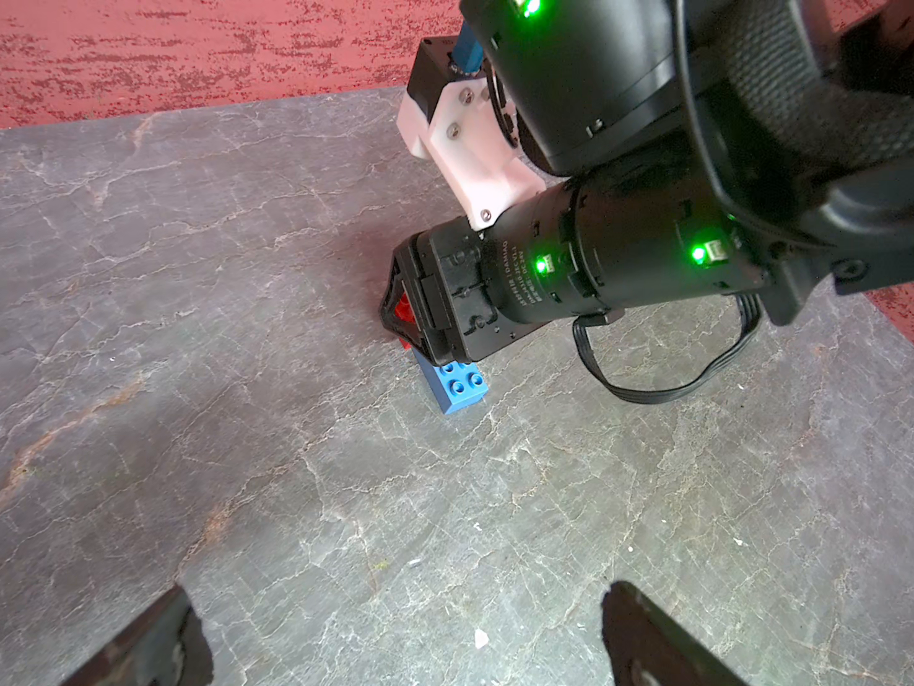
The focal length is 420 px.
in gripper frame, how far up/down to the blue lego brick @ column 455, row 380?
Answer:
down by 54 mm
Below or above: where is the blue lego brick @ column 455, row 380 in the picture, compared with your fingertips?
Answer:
above
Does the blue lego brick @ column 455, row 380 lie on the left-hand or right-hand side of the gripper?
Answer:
right
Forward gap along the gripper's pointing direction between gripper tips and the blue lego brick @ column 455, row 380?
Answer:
200 mm
